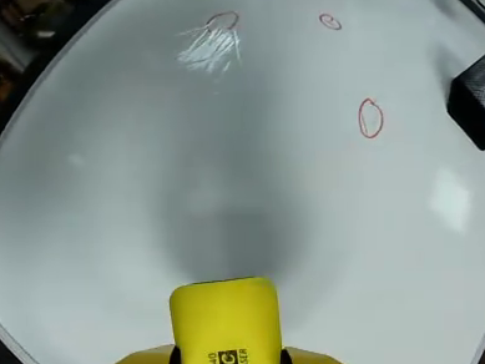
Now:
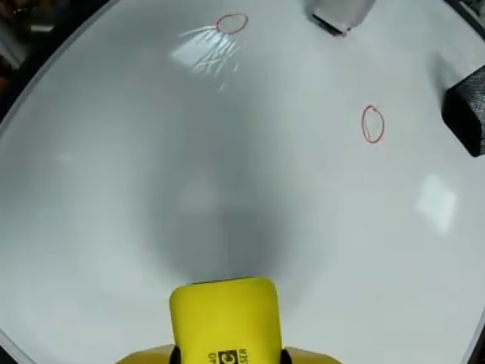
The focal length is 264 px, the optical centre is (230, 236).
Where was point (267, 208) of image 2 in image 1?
[269, 208]
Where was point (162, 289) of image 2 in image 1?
[165, 290]
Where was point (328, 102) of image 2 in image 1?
[329, 99]
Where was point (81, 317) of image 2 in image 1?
[88, 318]
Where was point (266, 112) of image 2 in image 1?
[265, 111]
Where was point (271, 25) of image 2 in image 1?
[268, 24]
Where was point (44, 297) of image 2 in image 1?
[52, 299]
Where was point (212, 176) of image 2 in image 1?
[213, 177]
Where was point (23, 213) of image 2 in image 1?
[30, 219]
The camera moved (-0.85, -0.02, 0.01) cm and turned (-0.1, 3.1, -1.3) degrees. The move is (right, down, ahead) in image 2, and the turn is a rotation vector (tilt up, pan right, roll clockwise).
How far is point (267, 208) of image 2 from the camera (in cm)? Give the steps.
Match in image 1: (269, 208)
Lens distortion: small
Corrected for the turn = (269, 208) rotated by (0.1, -3.1, 1.3) degrees = (255, 208)
Shift in x = 255 - 267 = -12 px
Pixels from centre = 255 - 230 = 25 px
Depth = (focal length * move right - pixels from centre * move ahead) / shift = (264 * (-0.85) - 25 * 0.01) / (-12) = (-224.4 - 0.25) / (-12) = -224.65 / (-12) = 18.7 cm
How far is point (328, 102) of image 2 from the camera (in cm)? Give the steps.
Match in image 1: (329, 99)
Lens distortion: too large to triangulate
Depth by eye: about 19.5 cm
